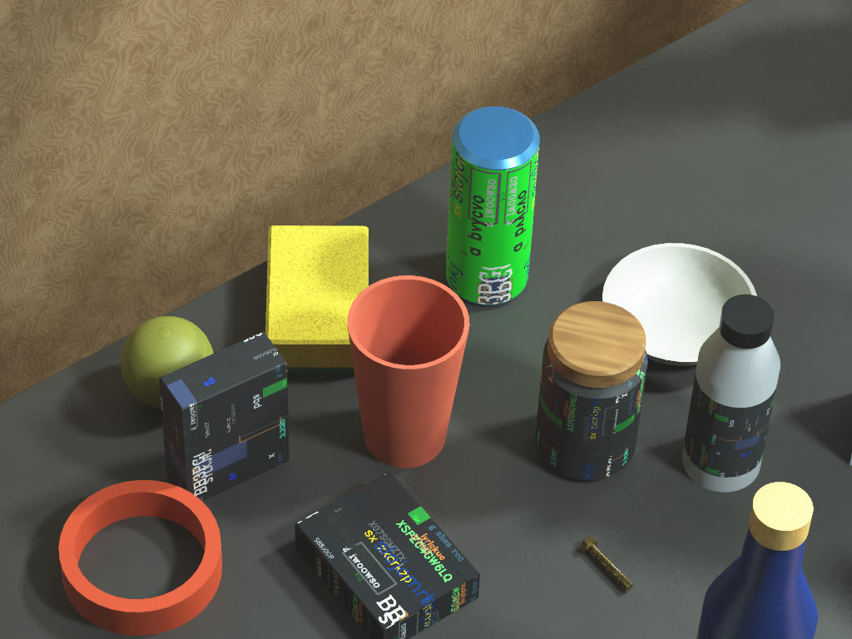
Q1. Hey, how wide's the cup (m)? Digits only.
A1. 0.06

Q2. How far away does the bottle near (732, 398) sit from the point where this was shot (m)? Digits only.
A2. 1.57

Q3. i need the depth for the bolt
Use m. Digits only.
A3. 1.59

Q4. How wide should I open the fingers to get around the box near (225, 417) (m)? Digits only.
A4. 0.08

